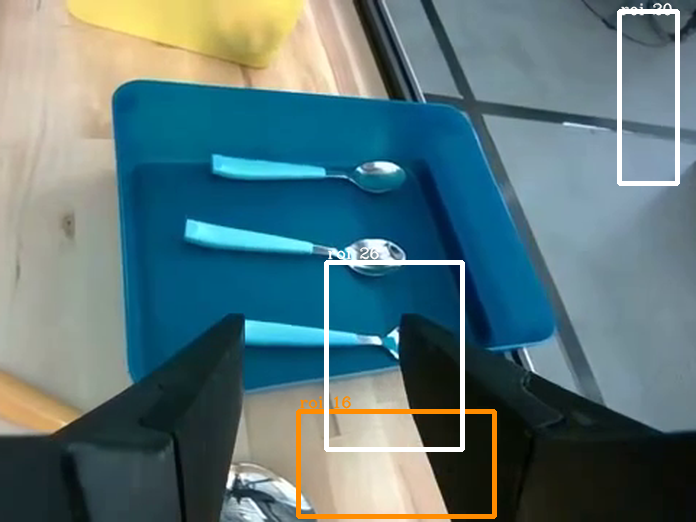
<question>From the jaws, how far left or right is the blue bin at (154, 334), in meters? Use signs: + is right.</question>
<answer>-0.091</answer>
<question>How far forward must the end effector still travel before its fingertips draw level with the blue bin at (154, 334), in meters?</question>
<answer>0.150</answer>
